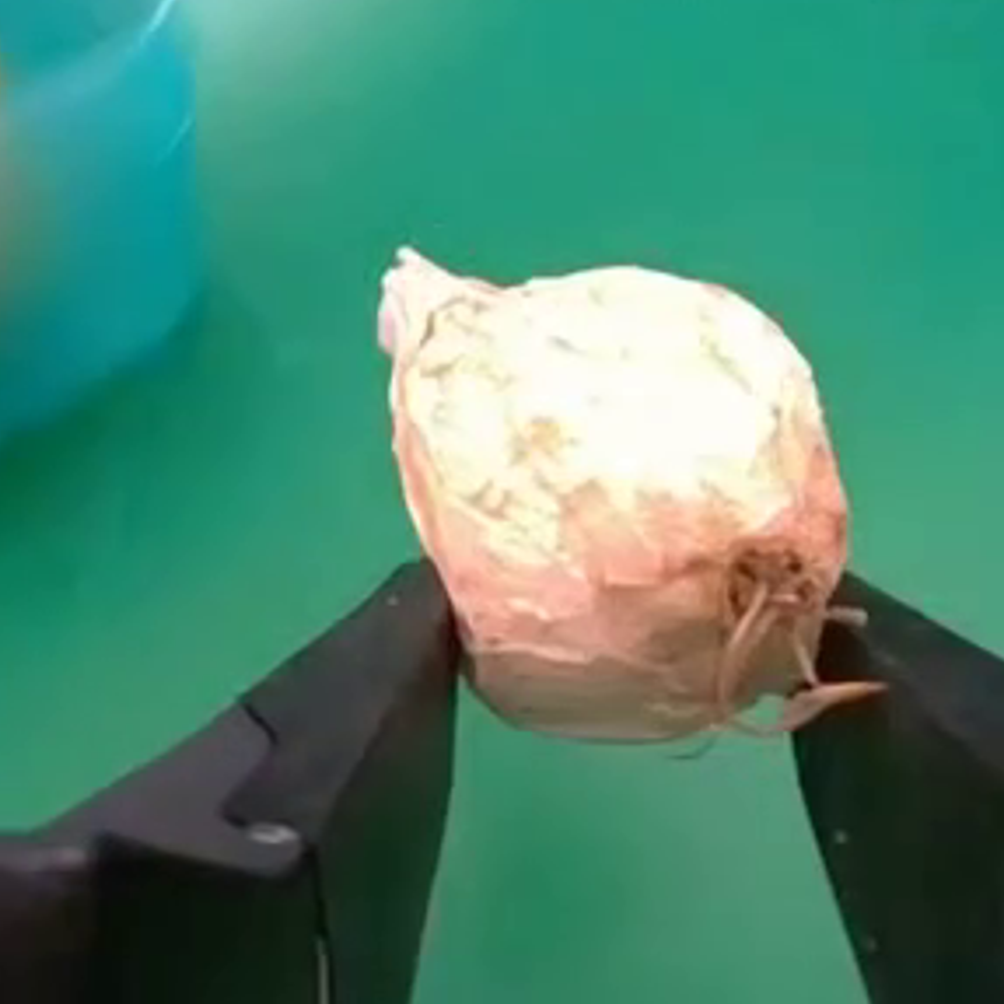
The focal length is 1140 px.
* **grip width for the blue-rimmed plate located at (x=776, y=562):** blue-rimmed plate not found
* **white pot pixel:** no white pot visible
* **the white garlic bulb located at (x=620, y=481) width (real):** 3.4 cm
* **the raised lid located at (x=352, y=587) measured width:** raised lid not found
